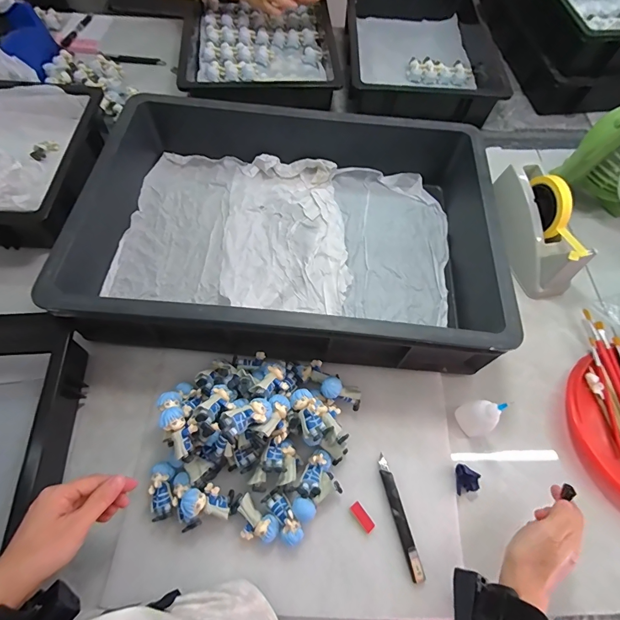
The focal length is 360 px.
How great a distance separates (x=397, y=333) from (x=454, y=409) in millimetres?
169

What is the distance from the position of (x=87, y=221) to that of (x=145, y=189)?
168mm

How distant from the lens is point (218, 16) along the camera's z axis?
32.73 inches

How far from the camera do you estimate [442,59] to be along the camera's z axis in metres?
0.849

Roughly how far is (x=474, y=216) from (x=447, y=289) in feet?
0.395

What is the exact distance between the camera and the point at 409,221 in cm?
65.8

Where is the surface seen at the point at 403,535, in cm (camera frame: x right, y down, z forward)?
(11.1, 26.9, 43.2)

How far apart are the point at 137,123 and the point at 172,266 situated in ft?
0.774

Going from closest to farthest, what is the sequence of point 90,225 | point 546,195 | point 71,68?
point 90,225 < point 546,195 < point 71,68

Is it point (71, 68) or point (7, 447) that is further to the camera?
point (71, 68)

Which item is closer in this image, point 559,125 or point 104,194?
point 104,194

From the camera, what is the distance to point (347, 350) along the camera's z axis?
0.499 metres

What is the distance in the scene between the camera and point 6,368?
503 millimetres

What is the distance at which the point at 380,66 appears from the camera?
820 mm

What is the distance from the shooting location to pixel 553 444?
49.2 cm

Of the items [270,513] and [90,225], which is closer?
[270,513]

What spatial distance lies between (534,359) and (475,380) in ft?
0.380

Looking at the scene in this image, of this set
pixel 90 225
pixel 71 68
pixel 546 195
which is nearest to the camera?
pixel 90 225

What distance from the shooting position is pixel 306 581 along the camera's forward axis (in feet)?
1.363

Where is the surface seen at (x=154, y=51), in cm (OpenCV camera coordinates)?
(-37.0, -61.5, 86.2)

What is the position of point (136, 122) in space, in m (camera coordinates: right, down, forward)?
(-0.279, -0.301, 0.582)

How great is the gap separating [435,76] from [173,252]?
70.2 centimetres

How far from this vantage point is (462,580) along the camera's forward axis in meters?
0.387
